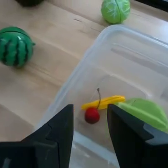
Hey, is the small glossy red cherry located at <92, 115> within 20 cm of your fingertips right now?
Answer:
yes
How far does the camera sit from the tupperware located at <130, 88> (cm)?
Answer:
24.3
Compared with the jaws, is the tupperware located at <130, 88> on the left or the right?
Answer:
right
